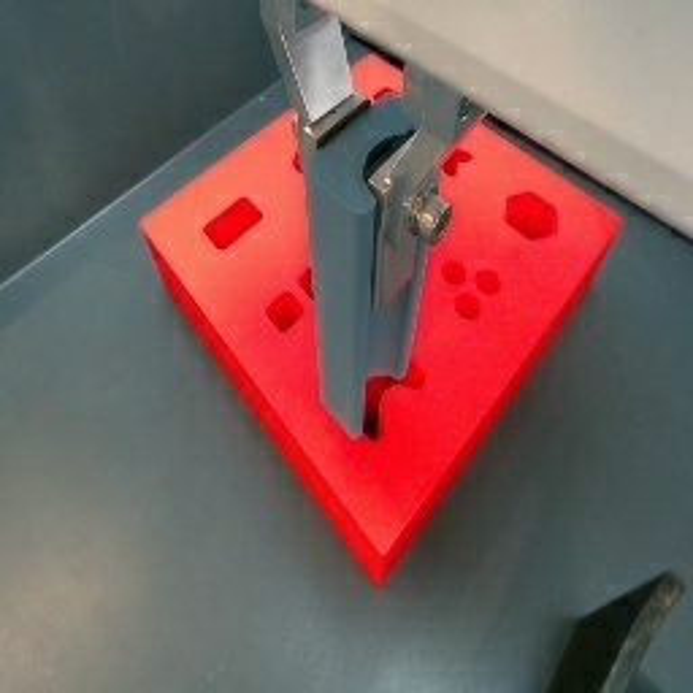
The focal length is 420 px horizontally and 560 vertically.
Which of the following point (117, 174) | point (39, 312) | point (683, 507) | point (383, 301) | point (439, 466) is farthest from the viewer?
point (117, 174)

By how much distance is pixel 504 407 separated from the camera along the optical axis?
26.1 cm

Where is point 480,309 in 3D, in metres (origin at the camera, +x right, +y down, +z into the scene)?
(0.082, -0.016, 0.243)

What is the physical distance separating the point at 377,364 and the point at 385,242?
66 millimetres

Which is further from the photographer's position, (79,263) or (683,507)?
(79,263)

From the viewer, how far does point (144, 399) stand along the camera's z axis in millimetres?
280

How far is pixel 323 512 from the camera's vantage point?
0.798 ft

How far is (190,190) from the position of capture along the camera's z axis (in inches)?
11.67

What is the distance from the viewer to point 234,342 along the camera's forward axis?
23.7cm

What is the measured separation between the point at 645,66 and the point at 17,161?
0.387 metres

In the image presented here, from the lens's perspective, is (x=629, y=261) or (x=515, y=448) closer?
(x=515, y=448)

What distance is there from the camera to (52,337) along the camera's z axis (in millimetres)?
305

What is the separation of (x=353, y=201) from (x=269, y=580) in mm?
174

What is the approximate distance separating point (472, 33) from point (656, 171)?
0.107 ft

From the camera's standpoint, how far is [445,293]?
247mm

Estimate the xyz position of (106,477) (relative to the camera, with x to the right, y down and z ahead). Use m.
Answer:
(-0.142, 0.060, 0.256)

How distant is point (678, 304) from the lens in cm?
30.1

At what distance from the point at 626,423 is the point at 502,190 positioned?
0.137 m

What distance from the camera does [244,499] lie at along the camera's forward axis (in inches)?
9.77

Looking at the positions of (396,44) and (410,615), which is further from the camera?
(410,615)

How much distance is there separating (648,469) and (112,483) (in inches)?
12.67

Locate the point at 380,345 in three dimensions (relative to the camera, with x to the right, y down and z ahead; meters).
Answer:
(0.017, 0.000, 0.178)

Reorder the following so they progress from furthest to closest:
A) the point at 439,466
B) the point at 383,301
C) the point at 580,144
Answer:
the point at 439,466
the point at 383,301
the point at 580,144
